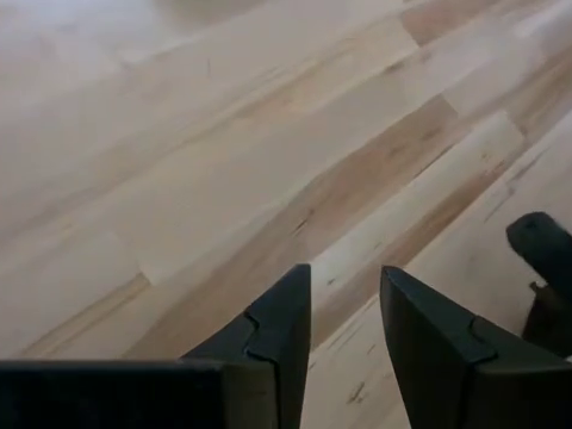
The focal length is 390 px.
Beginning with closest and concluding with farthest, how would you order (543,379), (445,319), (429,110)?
(543,379), (445,319), (429,110)

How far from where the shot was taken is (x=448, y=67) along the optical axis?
1.121 feet

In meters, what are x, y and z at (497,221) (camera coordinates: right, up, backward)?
(0.172, -0.005, -0.302)

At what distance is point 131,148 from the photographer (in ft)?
0.81

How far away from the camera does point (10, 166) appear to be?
0.23 meters

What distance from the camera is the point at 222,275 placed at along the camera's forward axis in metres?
0.24

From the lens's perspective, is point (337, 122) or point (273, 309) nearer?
point (273, 309)

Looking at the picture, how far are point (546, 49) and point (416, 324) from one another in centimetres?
44.6

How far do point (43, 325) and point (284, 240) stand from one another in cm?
13.9

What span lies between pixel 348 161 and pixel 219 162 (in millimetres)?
93

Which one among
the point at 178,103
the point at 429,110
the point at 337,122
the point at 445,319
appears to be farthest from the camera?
the point at 429,110

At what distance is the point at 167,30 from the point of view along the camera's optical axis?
280mm

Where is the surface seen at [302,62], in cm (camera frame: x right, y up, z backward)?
(1.3, 11.8, -30.1)

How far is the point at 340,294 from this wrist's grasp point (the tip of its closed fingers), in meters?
0.15

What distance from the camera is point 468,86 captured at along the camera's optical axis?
0.34 metres

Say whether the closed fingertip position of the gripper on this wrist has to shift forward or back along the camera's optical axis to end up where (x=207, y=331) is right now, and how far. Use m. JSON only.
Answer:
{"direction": "forward", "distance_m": 0.116}

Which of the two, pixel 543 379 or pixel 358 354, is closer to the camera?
pixel 543 379

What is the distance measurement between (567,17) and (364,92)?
1.010 ft

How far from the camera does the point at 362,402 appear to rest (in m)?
0.23

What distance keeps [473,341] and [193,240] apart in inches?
7.75

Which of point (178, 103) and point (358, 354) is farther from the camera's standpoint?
point (178, 103)

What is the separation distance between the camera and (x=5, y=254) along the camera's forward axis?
0.696ft

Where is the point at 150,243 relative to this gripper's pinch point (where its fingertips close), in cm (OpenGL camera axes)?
(-9.6, 0.3, -12.3)

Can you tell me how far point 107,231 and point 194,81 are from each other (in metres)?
0.12

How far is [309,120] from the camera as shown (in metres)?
0.29

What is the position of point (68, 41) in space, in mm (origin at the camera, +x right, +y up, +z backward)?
(-140, 112, -258)

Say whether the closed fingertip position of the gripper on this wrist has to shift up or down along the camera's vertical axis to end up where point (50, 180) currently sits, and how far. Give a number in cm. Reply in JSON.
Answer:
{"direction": "up", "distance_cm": 4.0}
